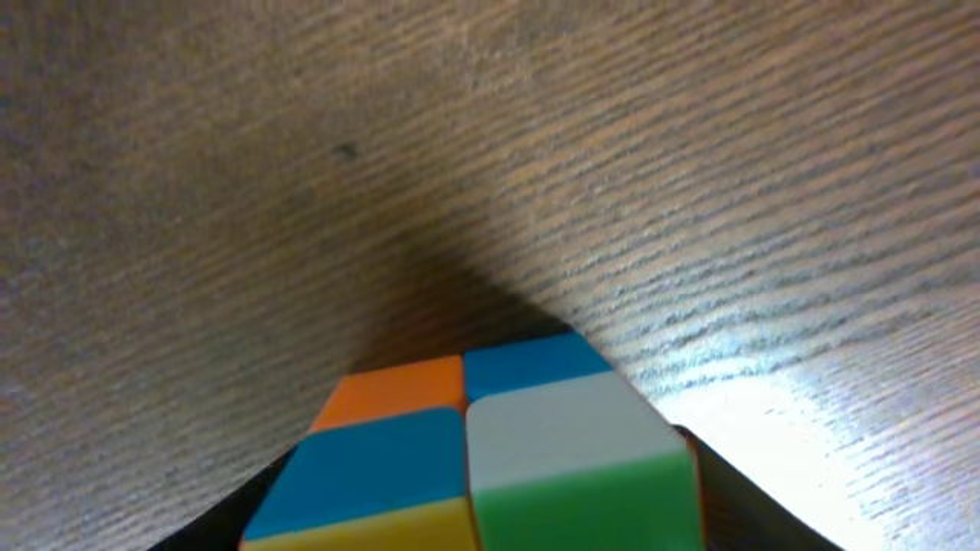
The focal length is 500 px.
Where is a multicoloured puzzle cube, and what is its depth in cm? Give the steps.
Location: (495, 449)
Edge pixels: (302, 442), (685, 442)
Size in the image = 685 − 302 = 383 px
Actual size ≈ 5.4 cm
Distance from the camera = focal length × actual size ÷ size in the image = 500 × 5.4 ÷ 383 = 7.0 cm
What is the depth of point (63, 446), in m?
0.098
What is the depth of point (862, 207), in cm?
10.2
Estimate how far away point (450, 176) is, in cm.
9.5
